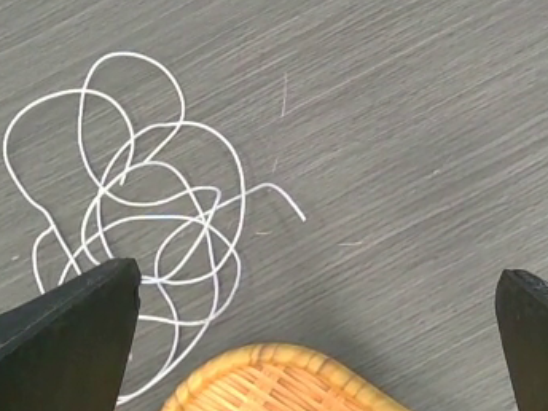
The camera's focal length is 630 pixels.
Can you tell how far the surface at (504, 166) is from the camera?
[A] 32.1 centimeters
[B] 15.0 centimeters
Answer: A
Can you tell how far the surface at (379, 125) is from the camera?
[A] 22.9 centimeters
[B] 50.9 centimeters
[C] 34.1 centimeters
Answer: C
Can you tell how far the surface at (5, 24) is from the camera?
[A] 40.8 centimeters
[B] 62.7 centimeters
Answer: A
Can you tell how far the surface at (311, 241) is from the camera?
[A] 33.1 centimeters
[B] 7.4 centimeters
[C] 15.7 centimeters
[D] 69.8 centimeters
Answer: A
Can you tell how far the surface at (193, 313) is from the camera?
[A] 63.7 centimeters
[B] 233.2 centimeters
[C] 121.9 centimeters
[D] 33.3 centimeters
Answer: D
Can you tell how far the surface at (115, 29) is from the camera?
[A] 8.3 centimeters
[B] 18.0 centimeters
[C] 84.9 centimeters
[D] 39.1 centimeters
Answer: D
